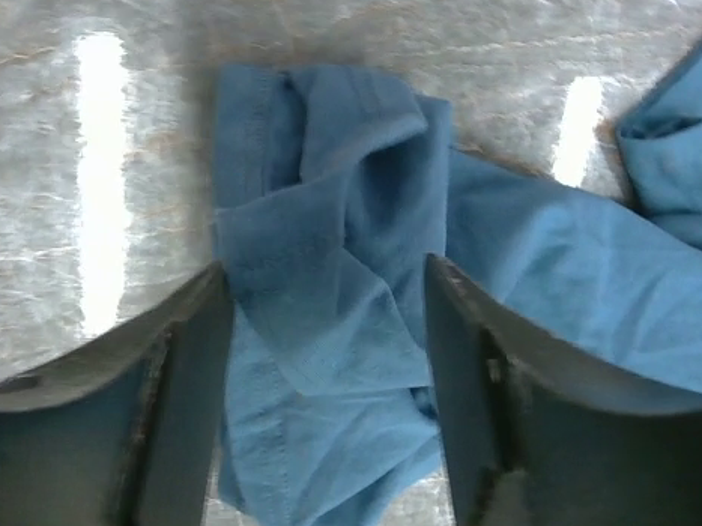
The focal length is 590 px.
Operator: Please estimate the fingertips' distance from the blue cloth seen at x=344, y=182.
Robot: 1.7in.
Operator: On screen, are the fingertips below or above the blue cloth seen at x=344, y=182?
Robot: Below.
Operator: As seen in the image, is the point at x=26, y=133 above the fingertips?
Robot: Yes.
